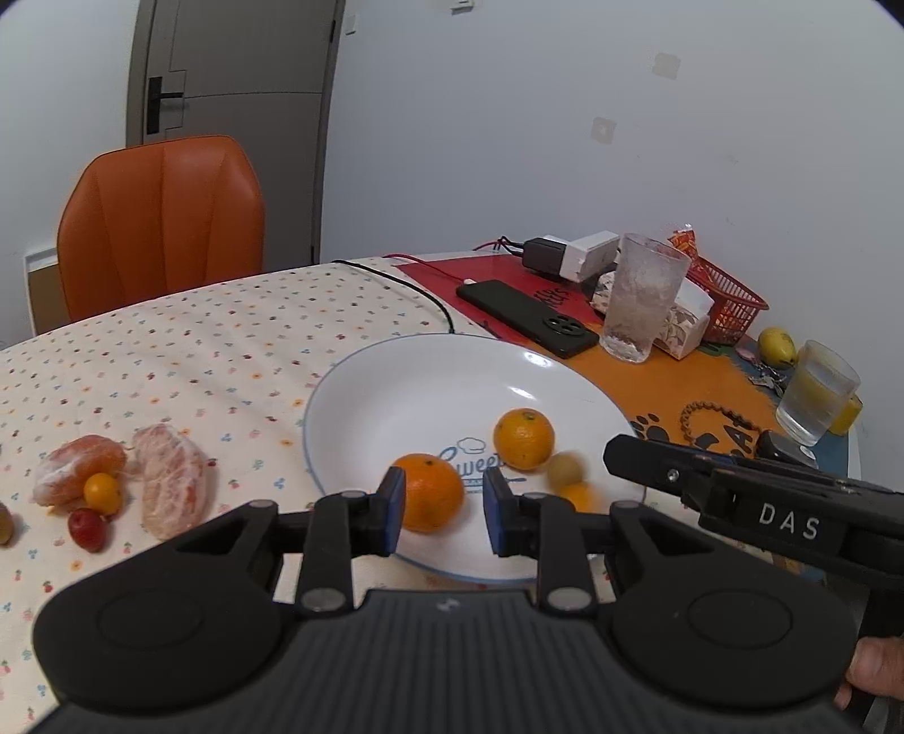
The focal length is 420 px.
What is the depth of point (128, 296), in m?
0.714
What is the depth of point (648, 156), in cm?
65.8
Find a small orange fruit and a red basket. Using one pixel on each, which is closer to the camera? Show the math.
Small orange fruit: pixel (434, 490), depth ≈ 20.2 cm
Red basket: pixel (735, 306), depth ≈ 47.8 cm
Depths: 20.2 < 47.8
Answer: small orange fruit
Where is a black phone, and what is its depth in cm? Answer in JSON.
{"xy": [557, 332], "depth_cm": 43.3}
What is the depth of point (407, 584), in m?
0.188
